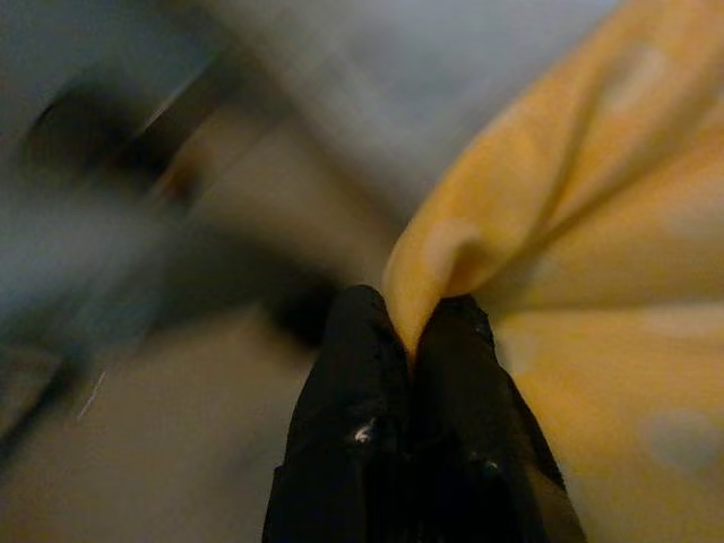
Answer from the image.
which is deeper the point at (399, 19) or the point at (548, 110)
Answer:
The point at (399, 19) is deeper.
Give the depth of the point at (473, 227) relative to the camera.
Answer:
Roughly 74 mm.
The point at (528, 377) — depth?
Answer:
88 mm, roughly.
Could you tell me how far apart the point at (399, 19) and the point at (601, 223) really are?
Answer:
I'd say 151 mm.
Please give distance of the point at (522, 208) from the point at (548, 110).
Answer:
About 20 mm apart.
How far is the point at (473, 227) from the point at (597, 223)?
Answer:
25 mm or so.
